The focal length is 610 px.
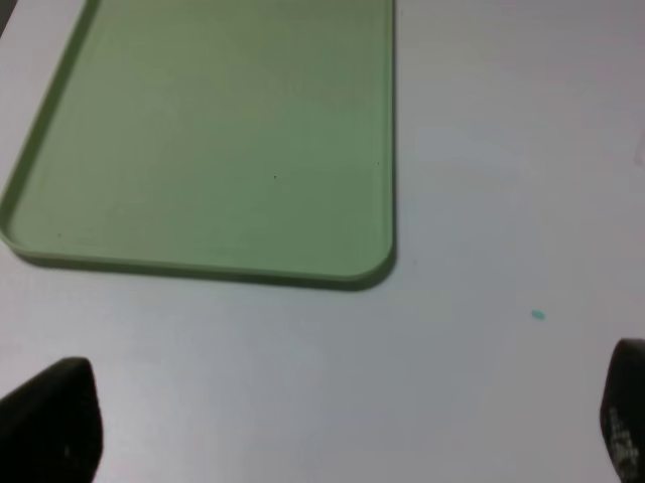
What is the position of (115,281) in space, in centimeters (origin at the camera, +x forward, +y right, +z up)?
(39.0, -13.0, -2.7)

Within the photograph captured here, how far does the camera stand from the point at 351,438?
1.132 feet

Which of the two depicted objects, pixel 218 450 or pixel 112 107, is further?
pixel 112 107

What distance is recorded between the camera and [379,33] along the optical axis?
540 mm

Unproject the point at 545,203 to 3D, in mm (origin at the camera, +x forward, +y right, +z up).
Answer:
(447, 163, 26)

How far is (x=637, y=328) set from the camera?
39.5cm

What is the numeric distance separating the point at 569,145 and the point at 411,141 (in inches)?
4.89

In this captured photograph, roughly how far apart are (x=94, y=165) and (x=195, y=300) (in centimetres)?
13.3

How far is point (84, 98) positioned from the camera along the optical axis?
0.475 m

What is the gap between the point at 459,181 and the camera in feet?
1.491

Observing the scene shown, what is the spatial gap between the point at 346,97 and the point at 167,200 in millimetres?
168

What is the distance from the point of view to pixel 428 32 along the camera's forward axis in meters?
0.548

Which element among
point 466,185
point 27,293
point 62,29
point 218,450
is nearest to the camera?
point 218,450

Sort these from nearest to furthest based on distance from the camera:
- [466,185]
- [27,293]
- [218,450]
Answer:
[218,450]
[27,293]
[466,185]

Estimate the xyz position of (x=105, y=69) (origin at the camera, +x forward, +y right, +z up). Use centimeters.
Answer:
(49.3, -17.2, 13.5)

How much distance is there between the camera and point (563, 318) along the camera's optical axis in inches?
15.58

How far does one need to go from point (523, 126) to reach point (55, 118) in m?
0.360

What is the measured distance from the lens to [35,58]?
0.497 m

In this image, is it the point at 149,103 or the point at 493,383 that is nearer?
the point at 493,383

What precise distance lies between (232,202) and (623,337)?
270mm

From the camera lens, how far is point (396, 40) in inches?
21.21

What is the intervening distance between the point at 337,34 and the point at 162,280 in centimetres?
27.5

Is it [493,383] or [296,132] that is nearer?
[493,383]
